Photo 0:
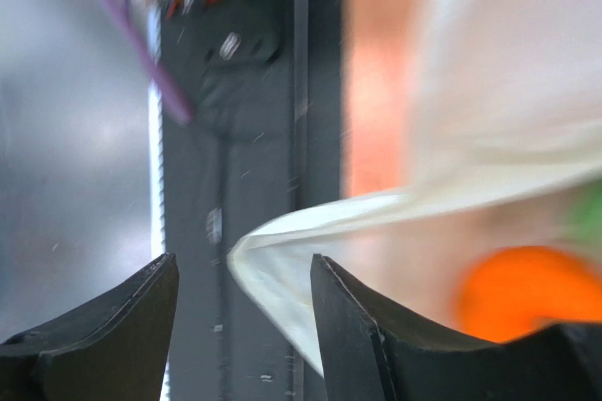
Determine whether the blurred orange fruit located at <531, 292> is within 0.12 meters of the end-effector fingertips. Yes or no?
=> No
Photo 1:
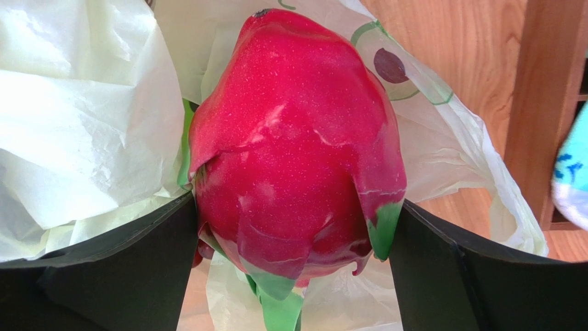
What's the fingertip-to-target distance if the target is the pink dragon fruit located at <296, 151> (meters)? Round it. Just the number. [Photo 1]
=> 0.06
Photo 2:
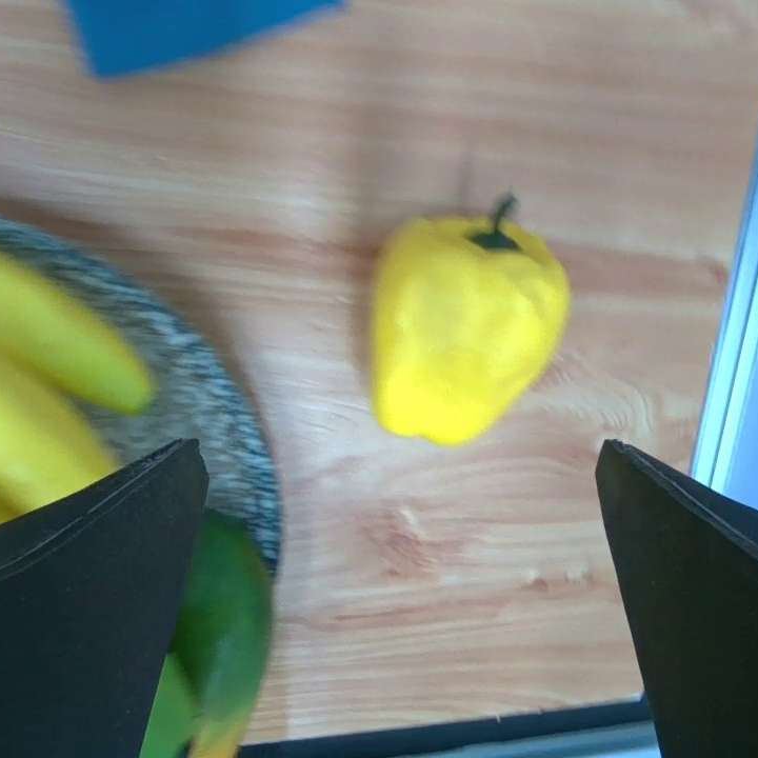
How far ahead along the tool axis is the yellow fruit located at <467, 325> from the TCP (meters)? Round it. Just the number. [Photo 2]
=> 0.09
